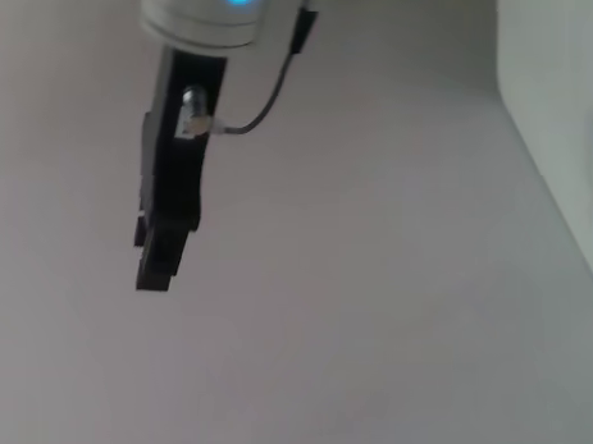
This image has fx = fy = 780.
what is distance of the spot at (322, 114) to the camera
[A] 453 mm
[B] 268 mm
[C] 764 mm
C
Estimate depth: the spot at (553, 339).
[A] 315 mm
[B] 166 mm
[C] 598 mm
C
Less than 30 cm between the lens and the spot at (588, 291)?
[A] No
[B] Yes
A
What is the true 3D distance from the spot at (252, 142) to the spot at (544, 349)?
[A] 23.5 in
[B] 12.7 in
B
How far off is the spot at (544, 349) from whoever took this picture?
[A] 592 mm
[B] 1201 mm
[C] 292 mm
A
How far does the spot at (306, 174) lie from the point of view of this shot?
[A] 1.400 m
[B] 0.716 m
B
